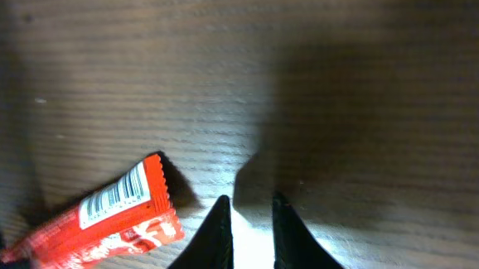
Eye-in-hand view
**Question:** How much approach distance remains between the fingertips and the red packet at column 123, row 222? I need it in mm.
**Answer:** Estimated 6 mm.

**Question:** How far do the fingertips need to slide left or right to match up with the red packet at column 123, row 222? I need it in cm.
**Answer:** About 4.7 cm to the left, I think.

